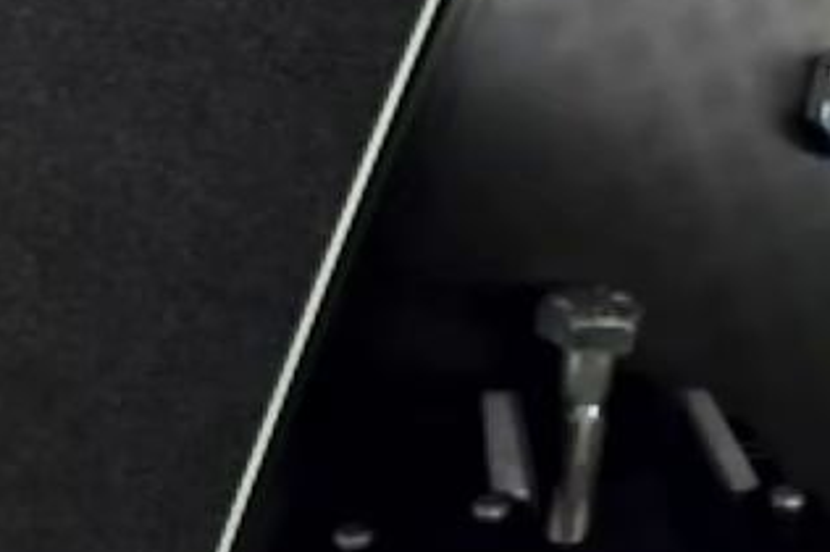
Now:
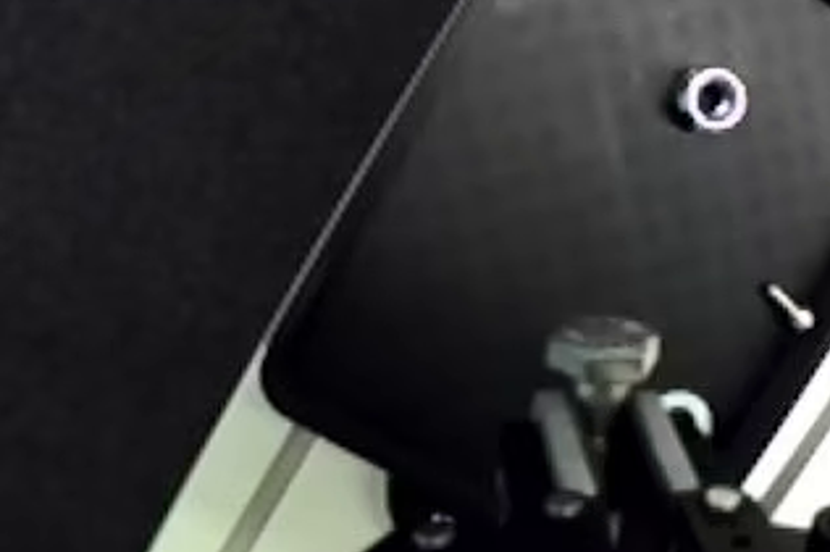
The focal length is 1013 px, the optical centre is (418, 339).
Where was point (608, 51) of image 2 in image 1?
[695, 44]
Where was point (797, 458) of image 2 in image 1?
out of view
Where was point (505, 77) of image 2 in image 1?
[531, 115]
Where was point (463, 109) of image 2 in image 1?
[468, 179]
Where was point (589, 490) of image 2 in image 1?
on the gripper
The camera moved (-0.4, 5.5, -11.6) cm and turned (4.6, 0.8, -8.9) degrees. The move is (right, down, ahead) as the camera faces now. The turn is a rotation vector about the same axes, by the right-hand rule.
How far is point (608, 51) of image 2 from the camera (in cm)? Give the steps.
Match in image 1: (695, 44)
Lens distortion: too large to triangulate
Depth: about 28.6 cm
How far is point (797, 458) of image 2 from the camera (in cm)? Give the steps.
Match in image 1: out of view, so can't triangulate
Depth: about 32.8 cm
